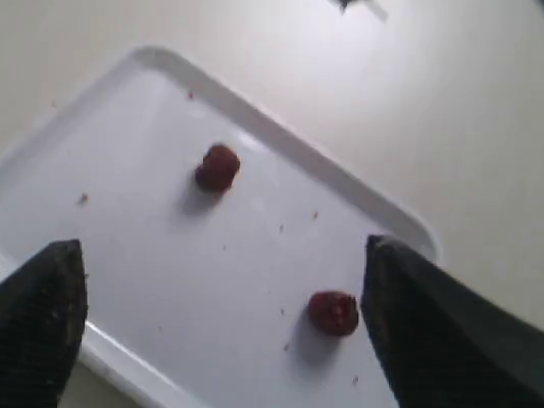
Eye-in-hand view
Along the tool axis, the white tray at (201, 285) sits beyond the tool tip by 14 cm.
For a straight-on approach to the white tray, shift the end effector 1 cm left and 10 cm down.
